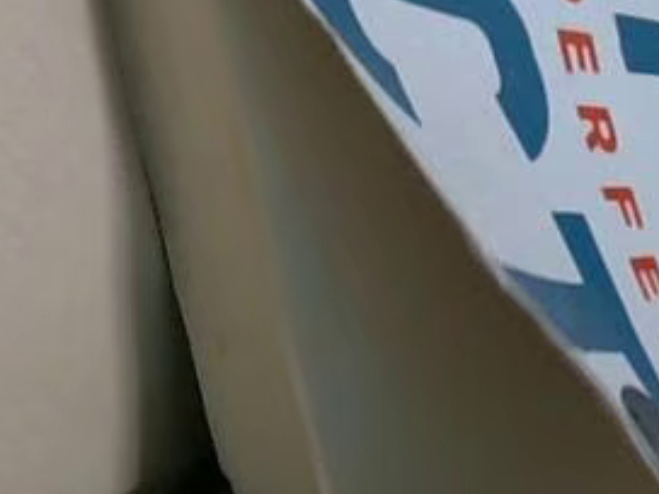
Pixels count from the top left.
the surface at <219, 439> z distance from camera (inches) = 4
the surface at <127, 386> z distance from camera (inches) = 4
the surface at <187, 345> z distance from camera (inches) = 4
